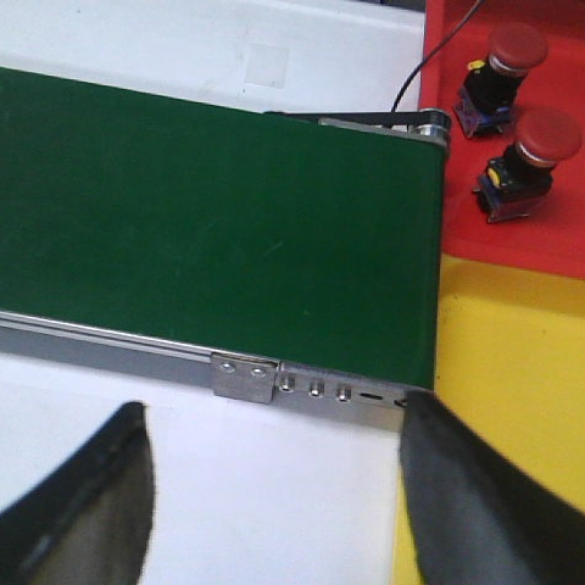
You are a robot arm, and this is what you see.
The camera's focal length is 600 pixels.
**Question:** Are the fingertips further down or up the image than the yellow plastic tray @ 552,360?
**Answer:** Down

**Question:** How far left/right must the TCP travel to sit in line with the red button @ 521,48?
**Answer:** Right 15.4 cm

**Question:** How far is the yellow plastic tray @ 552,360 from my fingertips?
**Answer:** 30.9 cm

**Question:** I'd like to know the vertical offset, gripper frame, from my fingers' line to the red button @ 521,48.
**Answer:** Up 7.3 cm

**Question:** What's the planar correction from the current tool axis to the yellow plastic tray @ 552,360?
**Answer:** Right 16.9 cm, down 10.7 cm

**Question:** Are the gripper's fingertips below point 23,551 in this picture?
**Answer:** No

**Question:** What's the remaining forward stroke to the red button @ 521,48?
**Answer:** 31.8 cm

